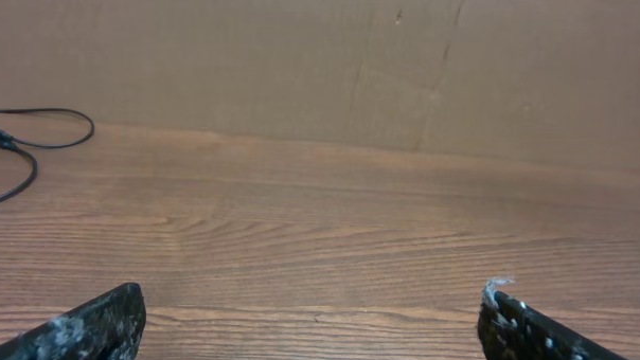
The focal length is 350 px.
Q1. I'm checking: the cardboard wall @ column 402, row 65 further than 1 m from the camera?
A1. Nope.

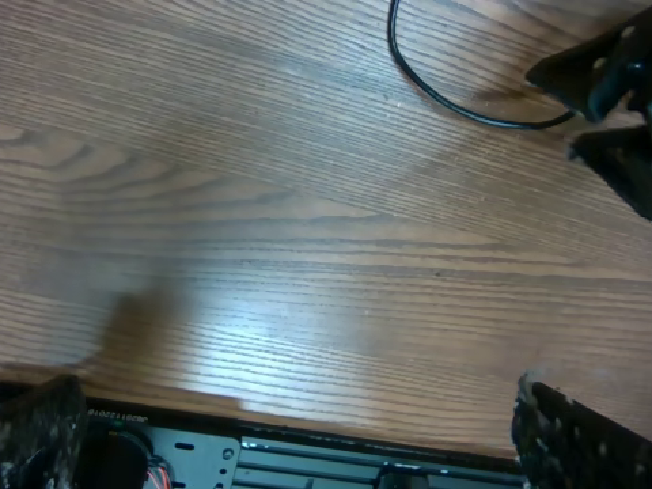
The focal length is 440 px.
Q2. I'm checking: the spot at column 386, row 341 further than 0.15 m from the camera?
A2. Yep.

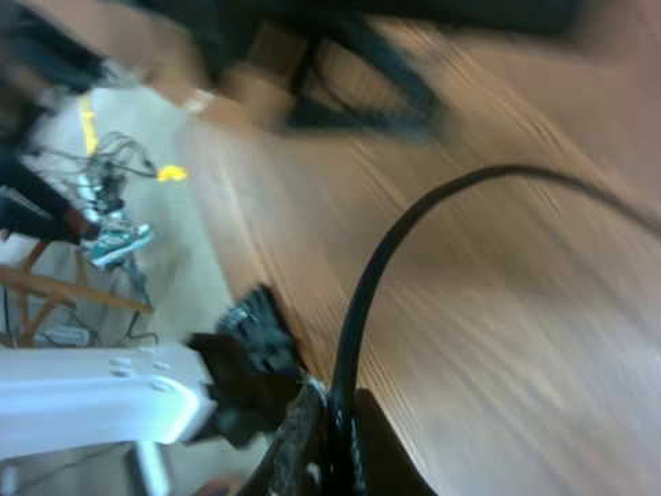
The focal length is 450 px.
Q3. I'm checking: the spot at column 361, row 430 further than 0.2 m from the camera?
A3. Nope.

